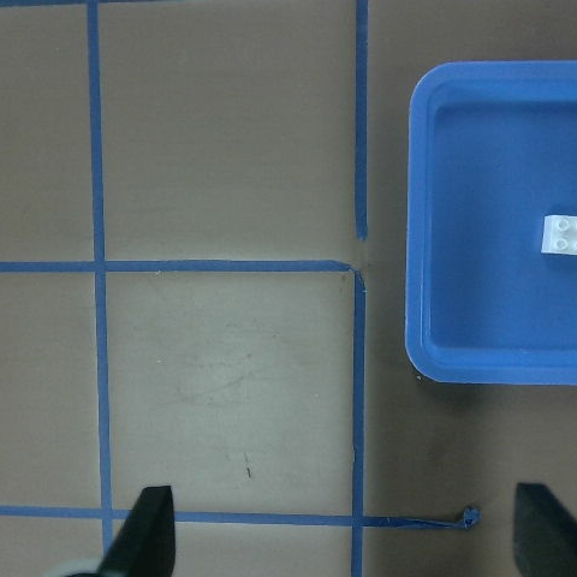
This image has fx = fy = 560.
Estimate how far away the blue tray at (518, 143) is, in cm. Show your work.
Actual span ≈ 26.5 cm
Edges: (545, 63), (545, 382)
Apparent span = 382 - 63 = 319 px
Depth = focal length × actual span / apparent span = 560 × 26.5 / 319 = 46.5 cm
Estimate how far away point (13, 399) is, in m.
0.537
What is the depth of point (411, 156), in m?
0.464
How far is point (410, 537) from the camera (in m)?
0.524
